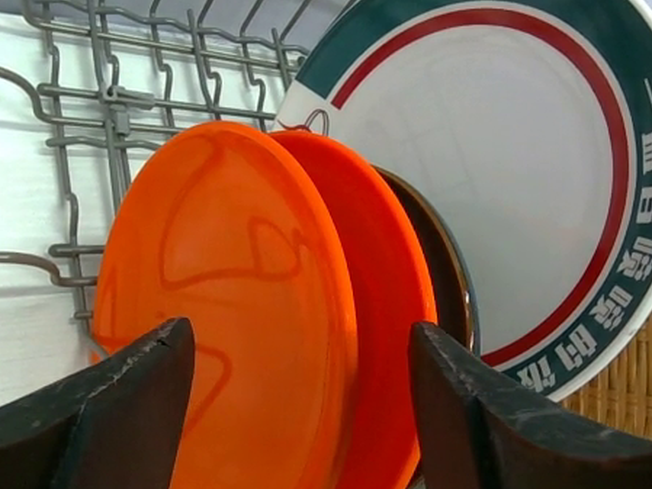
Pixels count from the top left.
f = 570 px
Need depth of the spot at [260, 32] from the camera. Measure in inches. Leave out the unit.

14.7

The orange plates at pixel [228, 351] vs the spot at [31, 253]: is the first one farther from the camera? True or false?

false

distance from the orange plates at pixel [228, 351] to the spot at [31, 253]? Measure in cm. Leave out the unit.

12.4

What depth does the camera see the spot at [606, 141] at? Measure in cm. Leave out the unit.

20.4

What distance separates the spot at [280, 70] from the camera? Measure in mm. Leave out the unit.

375

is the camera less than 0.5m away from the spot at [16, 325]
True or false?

true

